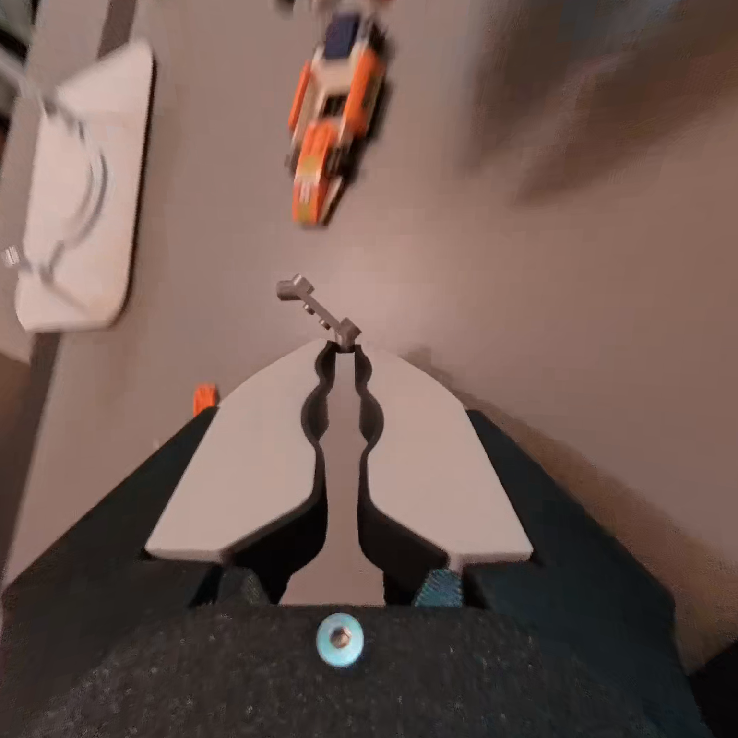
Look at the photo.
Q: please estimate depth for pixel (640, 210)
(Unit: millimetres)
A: 153 millimetres
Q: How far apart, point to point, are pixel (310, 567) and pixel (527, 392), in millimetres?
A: 136 millimetres
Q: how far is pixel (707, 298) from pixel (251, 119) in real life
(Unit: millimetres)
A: 258 millimetres
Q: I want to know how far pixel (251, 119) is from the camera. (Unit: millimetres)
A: 246 millimetres
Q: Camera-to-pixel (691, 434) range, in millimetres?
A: 139 millimetres
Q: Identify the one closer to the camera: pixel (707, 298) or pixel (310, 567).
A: pixel (707, 298)
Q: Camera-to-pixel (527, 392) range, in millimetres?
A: 162 millimetres
